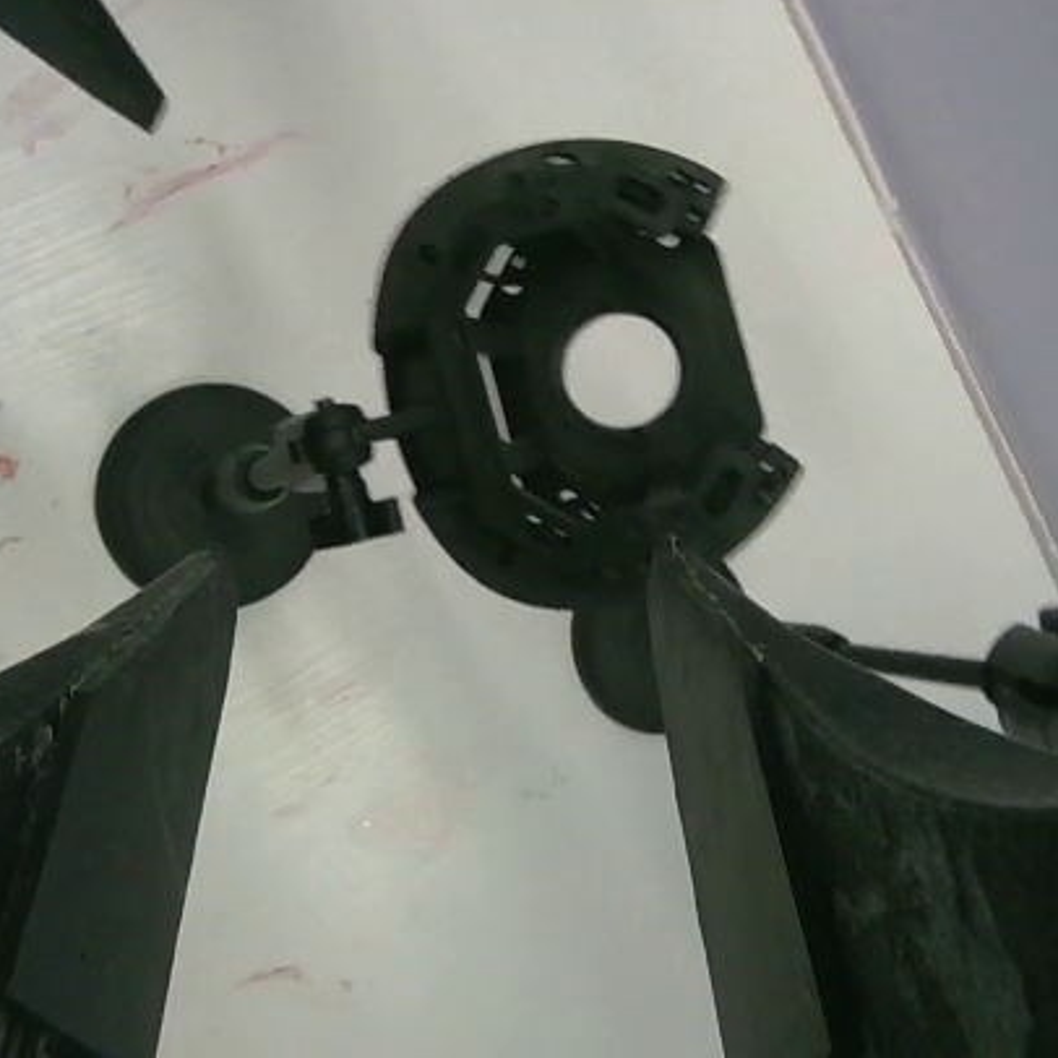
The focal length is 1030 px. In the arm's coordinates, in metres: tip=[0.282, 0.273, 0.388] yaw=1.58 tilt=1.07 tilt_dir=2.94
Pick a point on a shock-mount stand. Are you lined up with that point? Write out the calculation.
Shock-mount stand: pixel (566, 235)
Spot straight below the gripper: (197, 595)
Gap right in the image ≈ 0.058 m
Gap up in the image ≈ 0.084 m
Image right, in the arm's axes = (cos(yaw), sin(yaw)) = (cos(1.58), sin(1.58)) = (-0.009, 1.000)
Image up, in the arm's axes = (-sin(yaw), cos(yaw)) = (-1.000, -0.009)
Move = gap right · image right + gap up · image up = 0.058 · (-0.009, 1.000) + 0.084 · (-1.000, -0.009) = (-0.085, 0.057) m
Target = tip + move = (0.282, 0.273) + (-0.085, 0.057) = (0.197, 0.330) m
Length of the move = √((-0.085)² + 0.057²) = 0.102 m
Lined up (within 0.02 m)? 0.102 ≥ 0.02, so no
